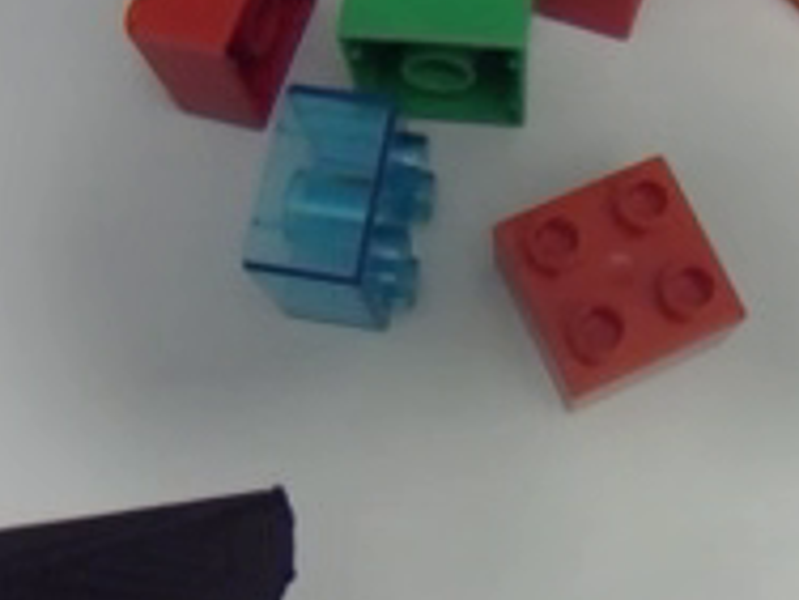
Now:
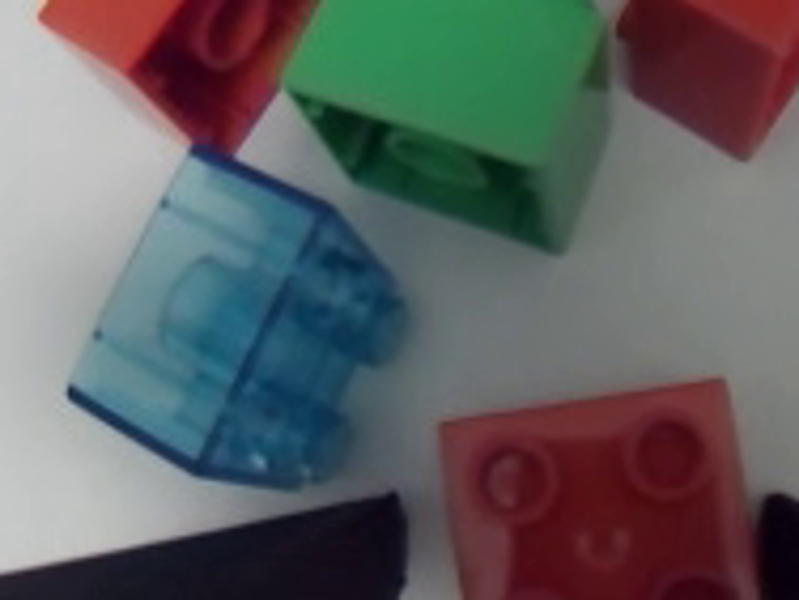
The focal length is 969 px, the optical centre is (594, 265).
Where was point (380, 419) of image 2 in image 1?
[430, 262]
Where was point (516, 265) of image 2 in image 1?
[492, 141]
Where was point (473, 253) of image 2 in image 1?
[459, 141]
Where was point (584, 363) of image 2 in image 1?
[559, 190]
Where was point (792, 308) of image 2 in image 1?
[682, 124]
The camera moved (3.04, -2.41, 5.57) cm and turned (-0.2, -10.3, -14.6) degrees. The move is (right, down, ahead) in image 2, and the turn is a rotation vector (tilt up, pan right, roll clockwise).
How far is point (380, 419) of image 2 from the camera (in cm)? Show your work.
Match in image 1: (430, 262)
Lens distortion: small
Corrected for the turn = (430, 262) rotated by (0.2, 10.3, 14.6) degrees = (610, 240)
Disparity in x = 610 - 380 = 230 px
Pixels from centre = 610 - 594 = 16 px
Depth = (focal length * move right - pixels from centre * move ahead) / disparity = (969 * 3.04 - 16 * 5.57) / 230 = (2945.76 - 89.12) / 230 = 2856.64 / 230 = 12.4 cm
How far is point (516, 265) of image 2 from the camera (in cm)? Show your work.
Match in image 1: (492, 141)
Lens distortion: small
Corrected for the turn = (492, 141) rotated by (0.2, 10.3, 14.6) degrees = (700, 138)
Disparity in x = 700 - 516 = 184 px
Pixels from centre = 700 - 594 = 106 px
Depth = (focal length * move right - pixels from centre * move ahead) / disparity = (969 * 3.04 - 106 * 5.57) / 184 = (2945.76 - 590.42) / 184 = 2355.34 / 184 = 12.8 cm
